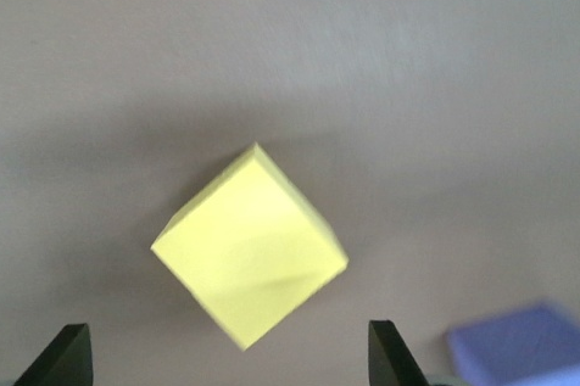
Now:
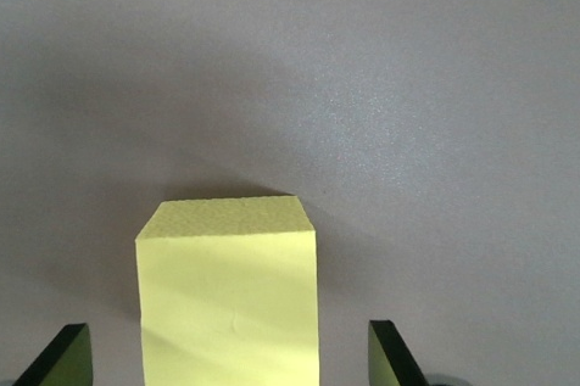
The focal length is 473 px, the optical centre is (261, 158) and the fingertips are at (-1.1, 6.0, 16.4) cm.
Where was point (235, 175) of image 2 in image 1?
[207, 160]
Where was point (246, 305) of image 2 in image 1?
[251, 238]
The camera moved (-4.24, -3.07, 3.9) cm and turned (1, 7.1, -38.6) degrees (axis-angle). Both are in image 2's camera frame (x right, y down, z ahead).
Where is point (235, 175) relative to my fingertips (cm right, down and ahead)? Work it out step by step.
Same point in image 1: (207, 160)
Lens distortion: small
Corrected for the turn = (207, 160) rotated by (-1, -7.1, 38.6) degrees = (159, 114)
Shift in x = 159 - 235 = -76 px
Pixels from centre = 159 - 261 = -102 px
Depth = (focal length * move right - pixels from centre * move ahead) / shift = (473 * (-4.24) - (-102) * 3.9) / (-76) = (-2005.52 - (-397.8)) / (-76) = -1607.72 / (-76) = 21.2 cm
Right of the camera = (x - centre x) * depth / focal length = (235 - 261) * 21.2 / 473 = -1.2 cm
Down from the camera = (y - centre y) * depth / focal length = (175 - 158) * 21.2 / 473 = 0.8 cm
Offset = (right, down, depth) - fingertips = (-1.2, 0.8, 21.2) - (-1.1, 6.0, 16.4) = (-0.1, -5.2, 4.8) cm
Between the fingers? no
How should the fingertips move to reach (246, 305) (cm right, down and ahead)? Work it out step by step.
Same point in image 1: (251, 238)
Lens distortion: small
Corrected for the turn = (251, 238) rotated by (-1, -7.1, 38.6) degrees = (145, 204)
Shift in x = 145 - 246 = -101 px
Pixels from centre = 145 - 261 = -116 px
Depth = (focal length * move right - pixels from centre * move ahead) / shift = (473 * (-4.24) - (-116) * 3.9) / (-101) = (-2005.52 - (-452.4)) / (-101) = -1553.12 / (-101) = 15.4 cm
Right of the camera = (x - centre x) * depth / focal length = (246 - 261) * 15.4 / 473 = -0.5 cm
Down from the camera = (y - centre y) * depth / focal length = (305 - 158) * 15.4 / 473 = 4.8 cm
Offset = (right, down, depth) - fingertips = (-0.5, 4.8, 15.4) - (-1.1, 6.0, 16.4) = (0.6, -1.2, -1.0) cm
Between the fingers? maybe
